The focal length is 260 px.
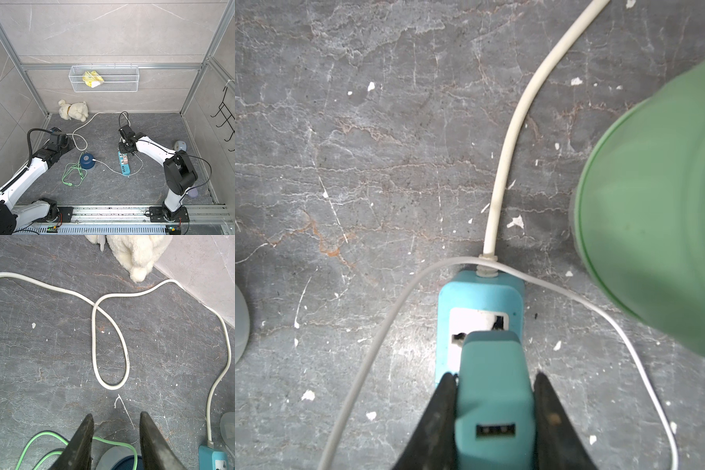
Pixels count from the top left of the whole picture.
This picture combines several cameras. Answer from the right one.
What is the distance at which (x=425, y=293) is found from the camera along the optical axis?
0.185 meters

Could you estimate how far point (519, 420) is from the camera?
2.81 inches

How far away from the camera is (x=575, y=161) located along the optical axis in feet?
0.517

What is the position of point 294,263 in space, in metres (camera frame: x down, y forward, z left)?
(0.020, 0.209, 0.126)

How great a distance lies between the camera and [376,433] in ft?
0.653

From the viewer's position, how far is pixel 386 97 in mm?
186

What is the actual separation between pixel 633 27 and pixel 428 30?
0.420ft

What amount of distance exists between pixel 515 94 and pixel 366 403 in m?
0.225

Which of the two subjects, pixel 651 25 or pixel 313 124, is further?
pixel 313 124

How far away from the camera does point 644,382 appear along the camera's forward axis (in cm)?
15.3

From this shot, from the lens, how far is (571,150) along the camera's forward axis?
0.518 ft

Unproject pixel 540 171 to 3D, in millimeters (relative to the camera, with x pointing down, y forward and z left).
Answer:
(-38, 163, -46)

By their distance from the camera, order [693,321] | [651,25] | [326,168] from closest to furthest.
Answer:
1. [693,321]
2. [651,25]
3. [326,168]

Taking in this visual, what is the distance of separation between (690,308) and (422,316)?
16.0 cm

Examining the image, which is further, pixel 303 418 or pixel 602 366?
pixel 303 418

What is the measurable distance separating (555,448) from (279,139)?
0.242 meters

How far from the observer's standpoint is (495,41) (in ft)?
0.545
